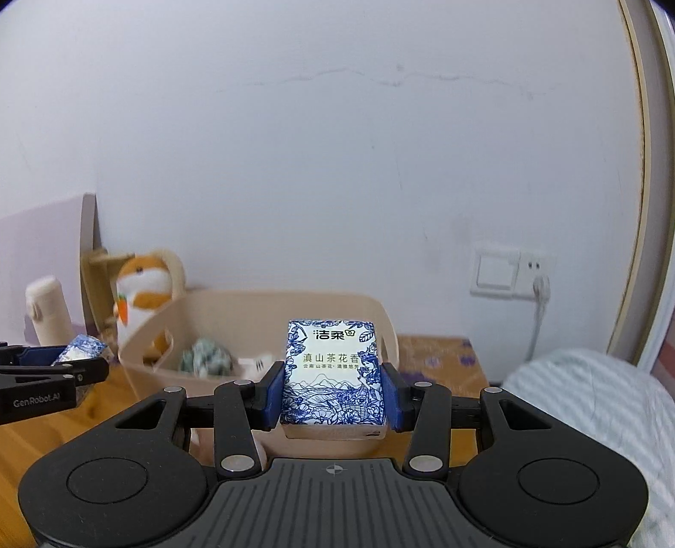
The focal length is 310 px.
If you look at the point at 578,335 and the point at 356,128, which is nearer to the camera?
the point at 356,128

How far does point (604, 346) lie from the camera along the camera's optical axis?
1.738 feet

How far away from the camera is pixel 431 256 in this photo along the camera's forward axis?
53.0 cm

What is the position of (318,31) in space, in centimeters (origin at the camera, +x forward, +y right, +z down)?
(42.9, -3.1, -41.5)

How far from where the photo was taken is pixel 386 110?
18.31 inches

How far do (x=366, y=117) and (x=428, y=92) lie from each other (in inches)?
4.43

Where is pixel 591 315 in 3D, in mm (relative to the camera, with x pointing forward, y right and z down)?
(516, 539, 76)

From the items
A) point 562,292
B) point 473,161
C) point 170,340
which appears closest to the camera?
point 170,340

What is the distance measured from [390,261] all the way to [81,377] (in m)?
0.477

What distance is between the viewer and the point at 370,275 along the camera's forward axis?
554mm

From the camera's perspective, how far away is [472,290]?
0.538 metres

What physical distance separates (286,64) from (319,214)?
275mm

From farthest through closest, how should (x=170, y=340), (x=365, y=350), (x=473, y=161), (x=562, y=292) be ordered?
1. (x=562, y=292)
2. (x=473, y=161)
3. (x=170, y=340)
4. (x=365, y=350)

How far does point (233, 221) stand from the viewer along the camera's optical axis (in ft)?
1.813

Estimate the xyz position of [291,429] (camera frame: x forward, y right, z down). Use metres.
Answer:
(0.115, -0.018, 0.061)

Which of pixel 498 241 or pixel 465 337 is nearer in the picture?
pixel 498 241

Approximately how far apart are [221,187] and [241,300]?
223 mm

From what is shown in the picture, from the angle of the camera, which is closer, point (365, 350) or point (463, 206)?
point (365, 350)

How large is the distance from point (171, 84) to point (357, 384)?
25.08 inches

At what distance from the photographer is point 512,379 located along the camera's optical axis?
0.447 meters

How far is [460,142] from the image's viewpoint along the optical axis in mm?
465

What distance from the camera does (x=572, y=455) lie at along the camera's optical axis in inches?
1.86

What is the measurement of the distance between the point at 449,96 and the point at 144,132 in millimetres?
569
